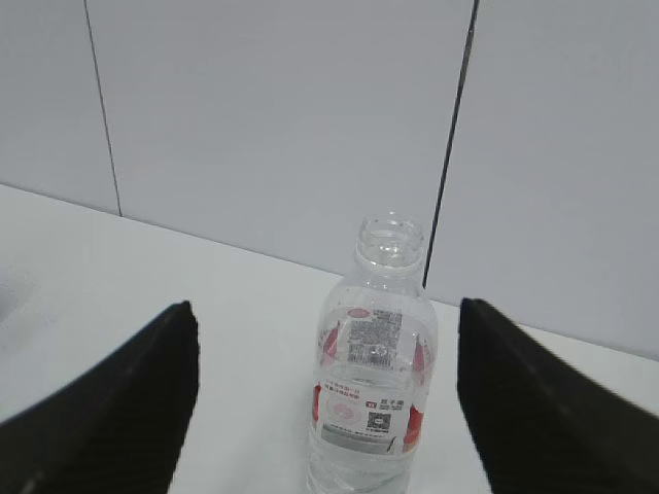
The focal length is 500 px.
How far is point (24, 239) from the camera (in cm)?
61.0
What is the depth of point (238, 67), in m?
0.503
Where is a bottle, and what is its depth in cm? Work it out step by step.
Position in the image: (376, 350)
Endpoints: (317, 350), (434, 360)
Apparent size = √((434 − 317)² + (360 − 350)²) = 117 px
Real size ≈ 5.8 cm
Distance = focal length × real size ÷ apparent size = 500 × 5.8 ÷ 117 = 24.8 cm
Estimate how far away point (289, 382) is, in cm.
44.1
